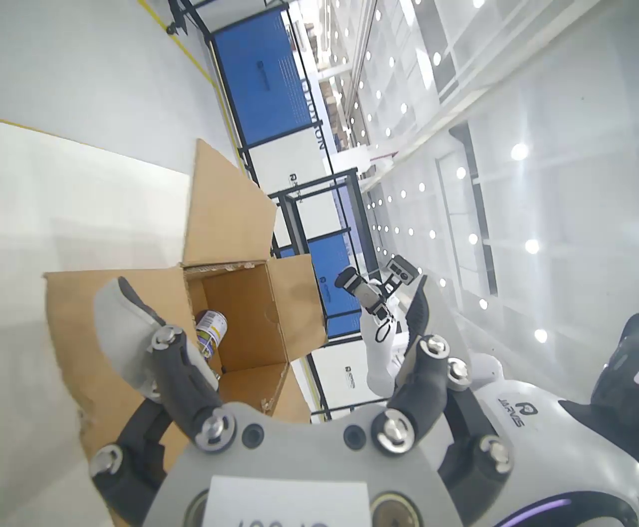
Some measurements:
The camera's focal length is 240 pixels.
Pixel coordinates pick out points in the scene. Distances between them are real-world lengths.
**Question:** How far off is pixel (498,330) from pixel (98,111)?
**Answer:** It's about 7.1 metres.

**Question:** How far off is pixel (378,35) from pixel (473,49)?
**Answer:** It's about 2.0 metres.

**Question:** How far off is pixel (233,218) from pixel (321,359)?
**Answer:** It's about 3.4 metres.

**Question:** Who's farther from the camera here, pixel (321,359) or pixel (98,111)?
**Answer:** Pixel (321,359) is further away.

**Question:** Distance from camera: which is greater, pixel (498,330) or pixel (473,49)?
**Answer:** My answer is pixel (498,330).

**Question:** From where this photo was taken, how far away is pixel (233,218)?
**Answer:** Roughly 0.3 metres from the viewpoint.

